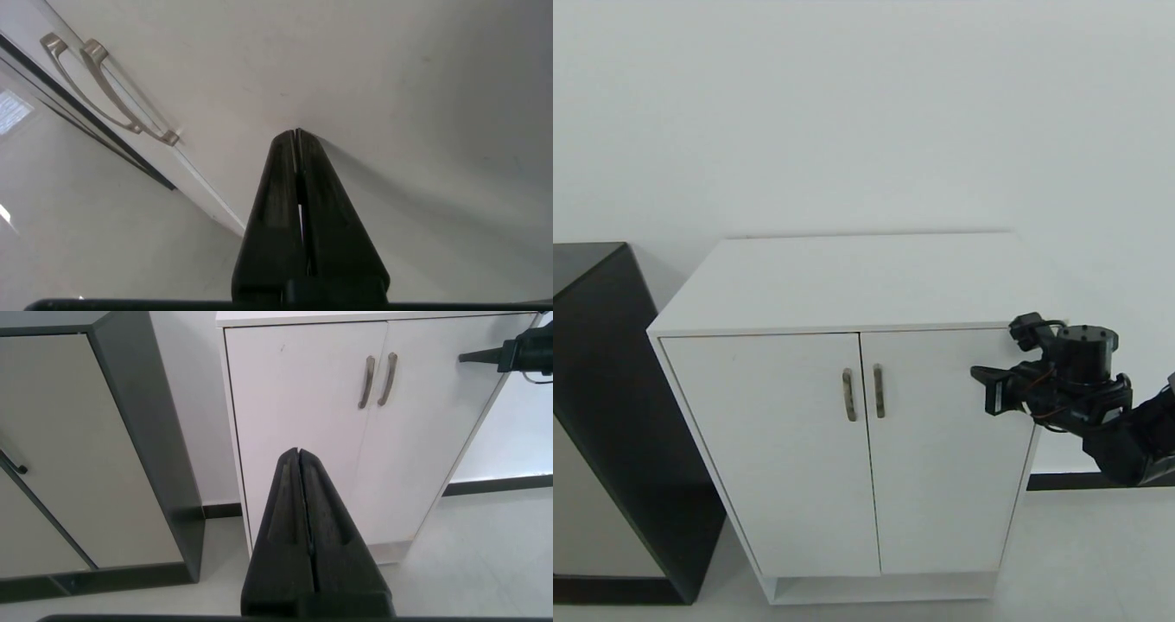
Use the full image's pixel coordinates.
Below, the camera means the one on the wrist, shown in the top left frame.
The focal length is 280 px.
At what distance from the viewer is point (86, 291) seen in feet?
3.003

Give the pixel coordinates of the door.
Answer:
(415, 77)
